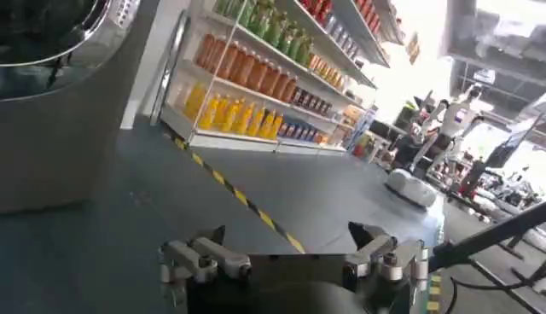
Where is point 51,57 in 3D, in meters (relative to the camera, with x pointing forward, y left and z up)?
(0.542, 0.436, 0.203)

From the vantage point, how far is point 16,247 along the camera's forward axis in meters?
0.627

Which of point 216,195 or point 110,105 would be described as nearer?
point 110,105

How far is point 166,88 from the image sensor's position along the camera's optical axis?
1.610 metres

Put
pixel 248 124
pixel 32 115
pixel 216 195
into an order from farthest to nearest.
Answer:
pixel 248 124 > pixel 216 195 > pixel 32 115

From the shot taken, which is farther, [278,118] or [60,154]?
[278,118]

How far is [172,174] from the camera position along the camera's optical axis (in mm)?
1293

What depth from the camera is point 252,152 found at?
2272 millimetres

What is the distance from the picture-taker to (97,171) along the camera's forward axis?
795 millimetres

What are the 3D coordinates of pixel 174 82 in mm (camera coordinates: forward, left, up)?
(1627, 589, 461)

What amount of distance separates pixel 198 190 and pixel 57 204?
1.863 ft

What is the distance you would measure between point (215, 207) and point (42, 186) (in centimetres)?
61.5

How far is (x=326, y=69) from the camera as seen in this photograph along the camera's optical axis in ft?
8.340

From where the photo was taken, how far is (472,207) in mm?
5247

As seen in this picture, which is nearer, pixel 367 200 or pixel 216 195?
pixel 216 195

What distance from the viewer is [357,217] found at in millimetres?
2011

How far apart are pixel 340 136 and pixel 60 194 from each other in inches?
142.24

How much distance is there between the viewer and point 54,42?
54.6cm

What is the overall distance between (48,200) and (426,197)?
3653 mm

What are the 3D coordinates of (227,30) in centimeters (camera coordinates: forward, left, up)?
(149.5, 26.0, 70.0)

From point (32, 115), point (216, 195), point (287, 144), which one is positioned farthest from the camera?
point (287, 144)

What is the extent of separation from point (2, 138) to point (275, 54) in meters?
1.563

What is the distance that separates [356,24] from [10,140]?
2579 mm
